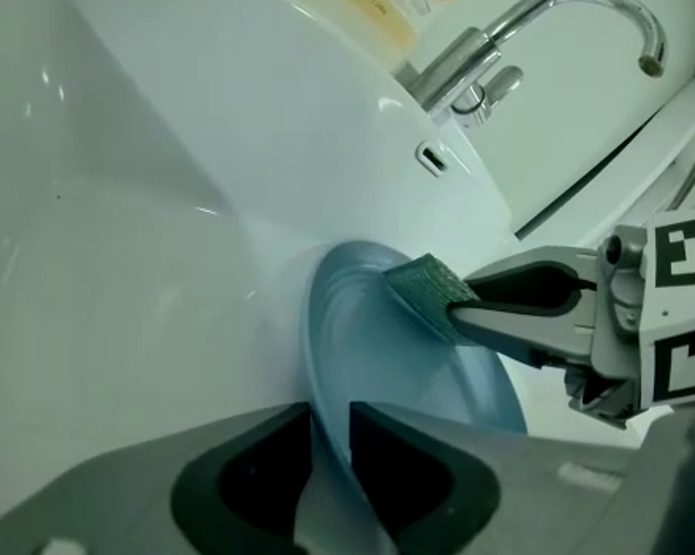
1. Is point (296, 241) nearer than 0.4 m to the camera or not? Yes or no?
yes
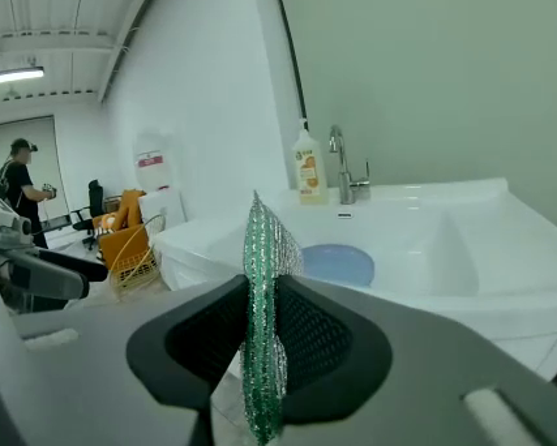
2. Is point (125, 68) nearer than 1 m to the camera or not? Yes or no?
no
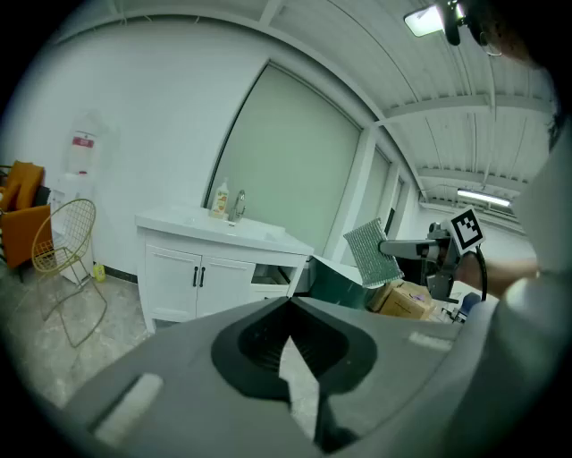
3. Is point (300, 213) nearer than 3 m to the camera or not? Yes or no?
yes
